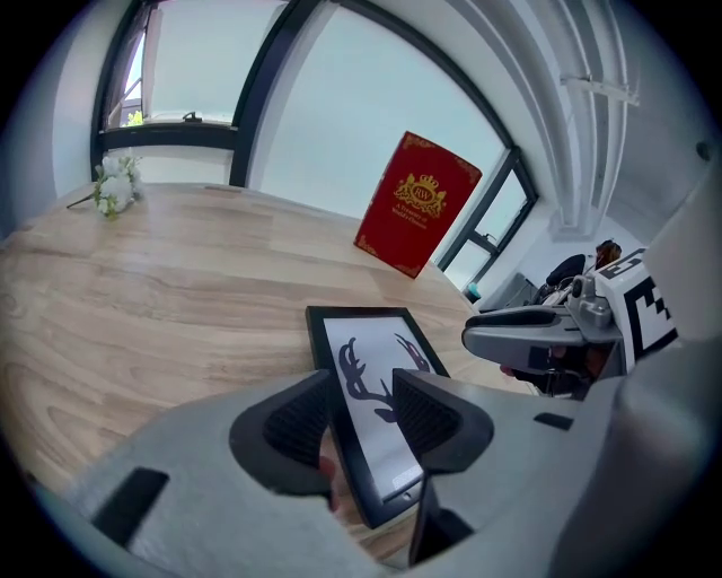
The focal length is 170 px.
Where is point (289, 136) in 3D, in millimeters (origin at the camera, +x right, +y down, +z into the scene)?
(-338, -718, 611)

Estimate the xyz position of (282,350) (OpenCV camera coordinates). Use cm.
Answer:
(-7.3, 5.9, 14.5)

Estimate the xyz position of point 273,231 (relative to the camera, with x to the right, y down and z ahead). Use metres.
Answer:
(-0.169, -0.107, 0.300)

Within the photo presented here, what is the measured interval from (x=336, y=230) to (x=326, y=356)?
0.35m

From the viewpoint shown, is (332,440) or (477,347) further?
(477,347)

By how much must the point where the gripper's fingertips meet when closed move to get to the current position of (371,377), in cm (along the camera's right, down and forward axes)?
(0.2, 3.2, 4.0)

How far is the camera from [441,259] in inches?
58.94

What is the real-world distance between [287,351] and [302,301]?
6.9 centimetres

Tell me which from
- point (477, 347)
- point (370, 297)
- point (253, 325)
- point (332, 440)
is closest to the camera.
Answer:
point (332, 440)

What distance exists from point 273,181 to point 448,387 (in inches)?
39.81

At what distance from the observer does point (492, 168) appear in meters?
1.02

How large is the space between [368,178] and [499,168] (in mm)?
1157

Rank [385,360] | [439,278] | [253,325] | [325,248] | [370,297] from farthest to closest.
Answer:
1. [439,278]
2. [325,248]
3. [370,297]
4. [385,360]
5. [253,325]

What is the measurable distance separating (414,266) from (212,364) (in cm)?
37.5

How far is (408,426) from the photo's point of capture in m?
0.08

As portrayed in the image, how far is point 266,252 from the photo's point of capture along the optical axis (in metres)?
0.24

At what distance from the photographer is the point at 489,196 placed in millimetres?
1122

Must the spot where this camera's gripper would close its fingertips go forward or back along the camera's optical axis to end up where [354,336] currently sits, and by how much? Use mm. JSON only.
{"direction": "forward", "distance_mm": 70}

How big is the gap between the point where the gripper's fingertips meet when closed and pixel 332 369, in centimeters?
4.9

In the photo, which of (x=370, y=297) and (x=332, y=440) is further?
(x=370, y=297)

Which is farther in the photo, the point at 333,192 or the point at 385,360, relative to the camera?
the point at 333,192

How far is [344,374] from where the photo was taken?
143mm

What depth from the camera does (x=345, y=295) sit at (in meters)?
0.24

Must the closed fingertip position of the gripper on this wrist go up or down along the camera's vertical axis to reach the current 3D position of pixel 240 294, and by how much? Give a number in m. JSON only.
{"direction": "up", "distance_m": 0.046}

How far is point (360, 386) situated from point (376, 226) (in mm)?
317

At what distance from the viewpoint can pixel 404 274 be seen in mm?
382

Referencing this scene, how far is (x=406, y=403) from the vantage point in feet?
0.29
